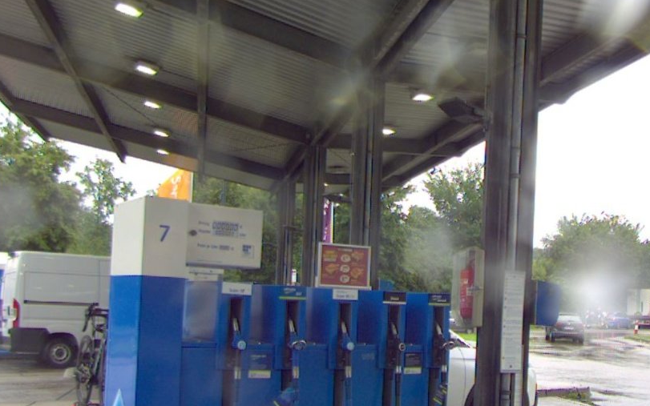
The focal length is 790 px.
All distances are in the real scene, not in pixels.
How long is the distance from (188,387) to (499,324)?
2715 millimetres

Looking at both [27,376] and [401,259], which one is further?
[401,259]

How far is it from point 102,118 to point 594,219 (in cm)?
6160

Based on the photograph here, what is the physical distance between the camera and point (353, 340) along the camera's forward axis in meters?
5.32

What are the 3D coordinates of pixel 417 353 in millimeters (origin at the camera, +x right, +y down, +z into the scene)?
(664, 1034, 5535)

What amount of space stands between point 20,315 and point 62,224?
27384mm

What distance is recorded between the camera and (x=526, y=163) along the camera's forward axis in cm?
663

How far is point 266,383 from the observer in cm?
498

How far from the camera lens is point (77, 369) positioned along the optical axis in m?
7.46

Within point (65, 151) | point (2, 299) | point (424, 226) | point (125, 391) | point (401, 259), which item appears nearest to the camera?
point (125, 391)

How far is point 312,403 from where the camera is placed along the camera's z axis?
5110 mm

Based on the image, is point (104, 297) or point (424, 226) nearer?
point (104, 297)

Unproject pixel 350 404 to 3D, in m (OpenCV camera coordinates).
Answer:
(0.17, 1.32, 5.26)

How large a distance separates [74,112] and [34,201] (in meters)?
23.5

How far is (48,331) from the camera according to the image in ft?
57.4

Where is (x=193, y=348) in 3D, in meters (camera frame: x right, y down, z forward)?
(-0.80, 0.85, 4.79)

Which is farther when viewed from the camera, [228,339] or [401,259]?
[401,259]

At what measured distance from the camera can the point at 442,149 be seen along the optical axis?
20.0 metres

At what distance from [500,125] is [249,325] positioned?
2.66 meters

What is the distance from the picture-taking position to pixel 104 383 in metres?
4.52

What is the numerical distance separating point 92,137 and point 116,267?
70.8 ft

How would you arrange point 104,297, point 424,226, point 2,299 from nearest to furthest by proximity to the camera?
point 104,297 < point 2,299 < point 424,226

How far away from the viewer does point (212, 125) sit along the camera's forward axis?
2034 centimetres
